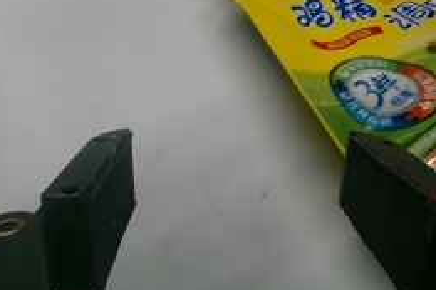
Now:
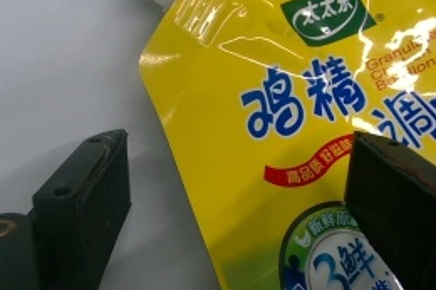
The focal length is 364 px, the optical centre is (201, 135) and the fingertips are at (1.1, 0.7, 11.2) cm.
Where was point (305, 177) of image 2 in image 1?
[340, 45]
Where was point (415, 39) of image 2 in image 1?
out of view
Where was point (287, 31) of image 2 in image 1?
out of view
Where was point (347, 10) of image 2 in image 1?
out of view
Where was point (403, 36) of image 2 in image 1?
out of view
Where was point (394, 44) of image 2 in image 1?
out of view
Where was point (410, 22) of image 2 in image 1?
out of view
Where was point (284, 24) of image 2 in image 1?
out of view
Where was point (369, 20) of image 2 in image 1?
out of view
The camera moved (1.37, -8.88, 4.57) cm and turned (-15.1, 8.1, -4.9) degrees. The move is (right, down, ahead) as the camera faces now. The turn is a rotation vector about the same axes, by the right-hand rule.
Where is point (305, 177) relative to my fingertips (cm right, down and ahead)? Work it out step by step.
Same point in image 1: (340, 45)
Lens distortion: small
Corrected for the turn = (340, 45) rotated by (15.1, -8.1, 4.9) degrees = (306, -48)
Disparity in y = -48 − 177 = -225 px
Pixels from centre = -48 − 135 = -183 px
Depth = (focal length × move down − pixels from centre × move ahead) / disparity = (364 × (-8.88) − (-183) × 4.57) / (-225) = (-3232.32 − (-836.31)) / (-225) = -2396.01 / (-225) = 10.6 cm
Right of the camera = (x − centre x) × depth / focal length = (305 − 201) × 10.6 / 364 = 3.0 cm
Down from the camera = (y − centre y) × depth / focal length = (177 − 135) × 10.6 / 364 = 1.2 cm
Offset = (right, down, depth) − fingertips = (3.0, 1.2, 10.6) − (1.1, 0.7, 11.2) = (1.9, 0.5, -0.6) cm
Between the fingers? yes
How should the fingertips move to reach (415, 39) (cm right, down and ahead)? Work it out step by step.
Same point in image 1: out of view, so can't triangulate
Depth by eye ≈ 12.7 cm
Right of the camera = (x − centre x) × depth / focal length = (415 − 201) × 12.7 / 364 = 7.5 cm
Down from the camera = (y − centre y) × depth / focal length = (39 − 135) × 12.7 / 364 = -3.3 cm
Offset = (right, down, depth) − fingertips = (7.5, -3.3, 12.7) − (1.1, 0.7, 11.2) = (6.4, -4.0, 1.5) cm
Between the fingers? no
